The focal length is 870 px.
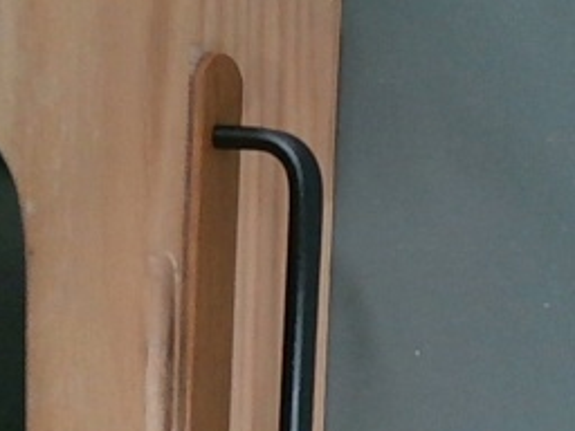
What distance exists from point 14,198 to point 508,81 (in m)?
0.28

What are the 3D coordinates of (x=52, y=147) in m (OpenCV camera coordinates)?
(-0.050, -0.014, 0.187)

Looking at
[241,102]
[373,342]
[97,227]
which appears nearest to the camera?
[97,227]

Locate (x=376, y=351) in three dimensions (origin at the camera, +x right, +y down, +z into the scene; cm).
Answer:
(4.1, 6.2, 39.3)

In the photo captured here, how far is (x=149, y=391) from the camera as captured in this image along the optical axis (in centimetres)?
23.6

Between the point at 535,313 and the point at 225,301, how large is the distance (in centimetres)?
15.4

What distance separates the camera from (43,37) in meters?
0.18

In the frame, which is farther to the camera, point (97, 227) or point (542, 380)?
point (542, 380)

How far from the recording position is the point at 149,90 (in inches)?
8.94

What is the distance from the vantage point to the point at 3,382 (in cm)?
12.1

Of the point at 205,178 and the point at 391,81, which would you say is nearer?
the point at 205,178

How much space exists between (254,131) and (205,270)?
0.04 meters

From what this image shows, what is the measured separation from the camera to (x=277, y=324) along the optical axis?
0.32 meters

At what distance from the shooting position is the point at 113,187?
21.3 centimetres

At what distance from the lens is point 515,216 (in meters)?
0.37

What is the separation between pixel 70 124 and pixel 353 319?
8.99 inches

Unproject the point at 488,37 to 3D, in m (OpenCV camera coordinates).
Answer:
(0.085, -0.075, 0.367)

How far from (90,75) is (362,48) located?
208 mm

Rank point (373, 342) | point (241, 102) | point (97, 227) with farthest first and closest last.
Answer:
1. point (373, 342)
2. point (241, 102)
3. point (97, 227)

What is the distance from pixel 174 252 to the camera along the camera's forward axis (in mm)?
246

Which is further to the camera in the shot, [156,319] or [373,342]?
[373,342]

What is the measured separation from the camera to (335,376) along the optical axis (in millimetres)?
401

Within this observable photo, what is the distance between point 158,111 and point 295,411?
10.2 centimetres
